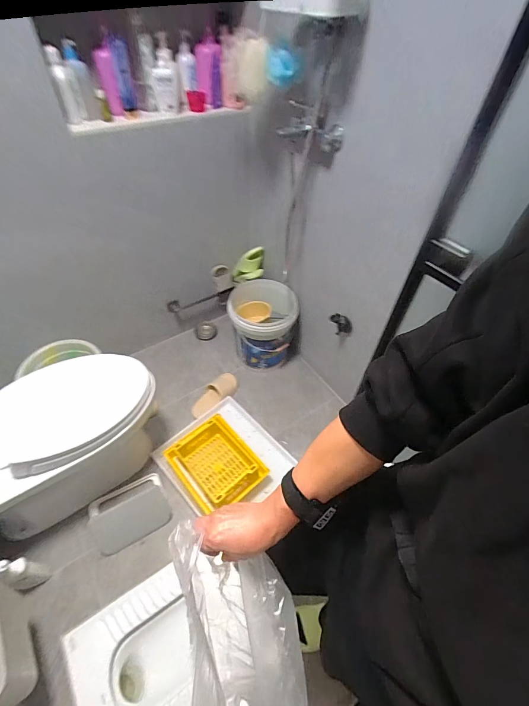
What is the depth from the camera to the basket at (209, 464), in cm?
125.8
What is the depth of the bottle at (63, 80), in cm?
96.7
